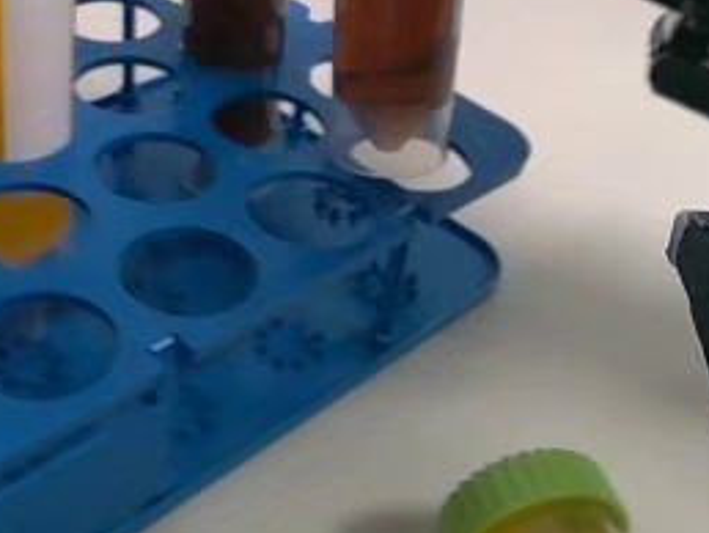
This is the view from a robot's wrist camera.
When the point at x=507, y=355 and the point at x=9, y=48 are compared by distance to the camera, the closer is the point at x=9, y=48.
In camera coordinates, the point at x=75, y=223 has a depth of 22.8cm.
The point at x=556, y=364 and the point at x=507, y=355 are 1.2cm apart.
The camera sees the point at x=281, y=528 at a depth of 22.8cm.
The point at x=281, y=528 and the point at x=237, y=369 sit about 4.2cm from each other.
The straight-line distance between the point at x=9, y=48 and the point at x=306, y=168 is 7.3cm.
